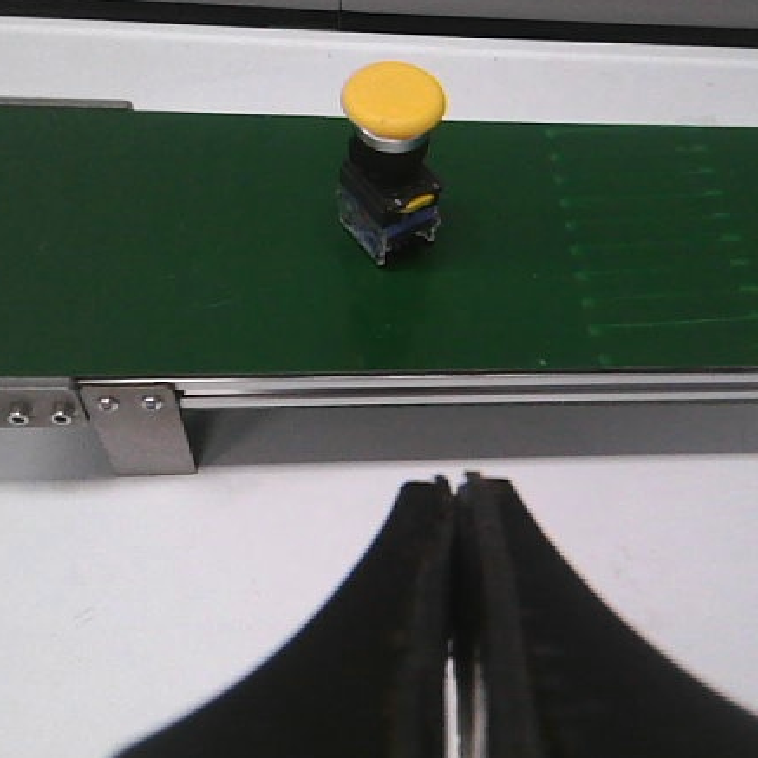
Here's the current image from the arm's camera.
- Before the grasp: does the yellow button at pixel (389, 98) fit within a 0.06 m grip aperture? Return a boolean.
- true
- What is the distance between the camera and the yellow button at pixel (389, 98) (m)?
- 0.310 m
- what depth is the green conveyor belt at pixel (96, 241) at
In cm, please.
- 34.9 cm
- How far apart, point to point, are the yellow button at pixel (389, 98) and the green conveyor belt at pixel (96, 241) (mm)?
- 137 mm
